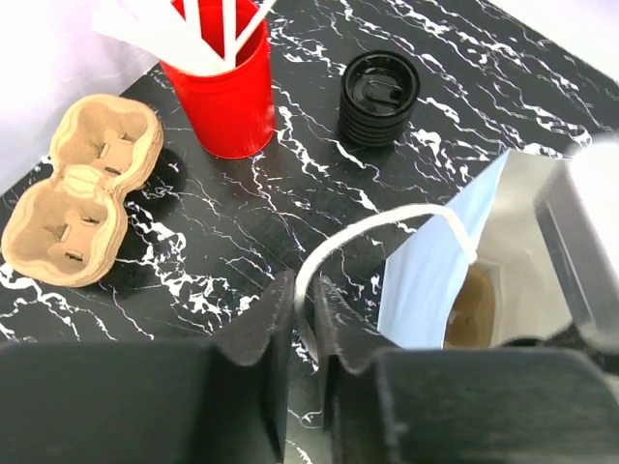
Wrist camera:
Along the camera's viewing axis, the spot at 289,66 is 0.52 m out.
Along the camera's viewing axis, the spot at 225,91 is 0.36 m out.
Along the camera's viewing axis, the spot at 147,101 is 0.50 m out.
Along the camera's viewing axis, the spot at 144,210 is 0.46 m out.
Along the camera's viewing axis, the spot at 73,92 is 0.44 m out.
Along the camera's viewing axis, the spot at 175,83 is 0.36 m out.
